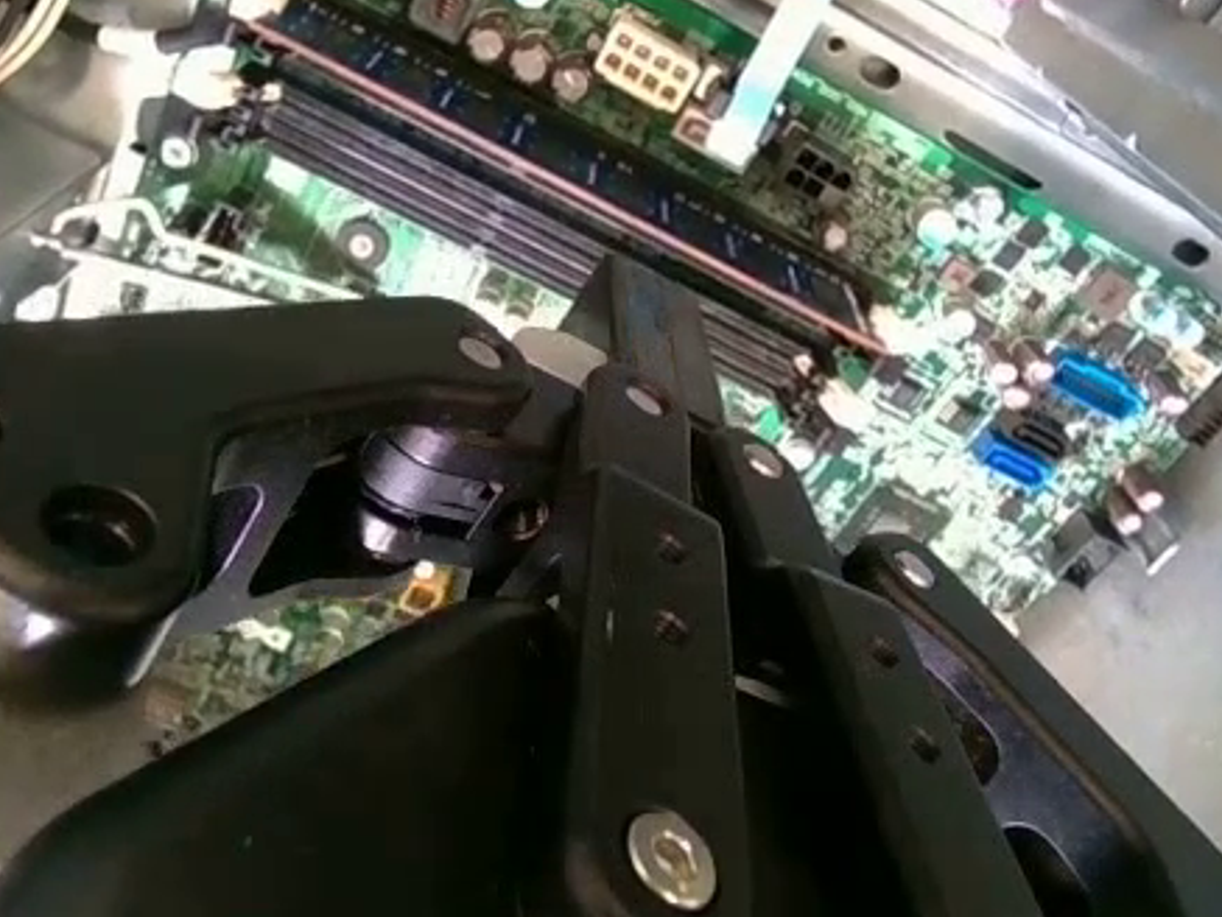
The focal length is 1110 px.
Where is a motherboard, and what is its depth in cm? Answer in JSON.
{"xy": [471, 107], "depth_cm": 21.0}
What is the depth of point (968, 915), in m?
0.07
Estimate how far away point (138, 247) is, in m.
0.23
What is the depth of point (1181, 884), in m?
0.09
